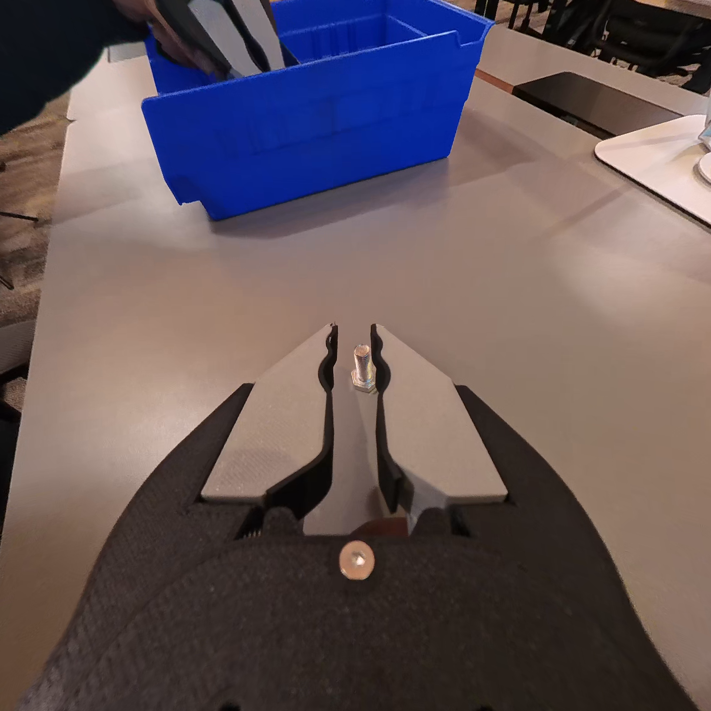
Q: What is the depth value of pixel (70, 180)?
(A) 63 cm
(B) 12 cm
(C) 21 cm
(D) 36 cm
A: (D)
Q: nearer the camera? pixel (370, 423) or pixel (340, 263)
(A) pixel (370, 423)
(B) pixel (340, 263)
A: (A)
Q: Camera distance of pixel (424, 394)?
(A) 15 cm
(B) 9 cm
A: (B)
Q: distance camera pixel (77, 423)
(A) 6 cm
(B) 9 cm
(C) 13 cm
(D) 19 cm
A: (D)
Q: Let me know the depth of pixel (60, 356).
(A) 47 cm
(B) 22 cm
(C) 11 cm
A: (B)
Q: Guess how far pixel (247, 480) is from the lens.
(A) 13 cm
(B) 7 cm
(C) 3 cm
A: (B)
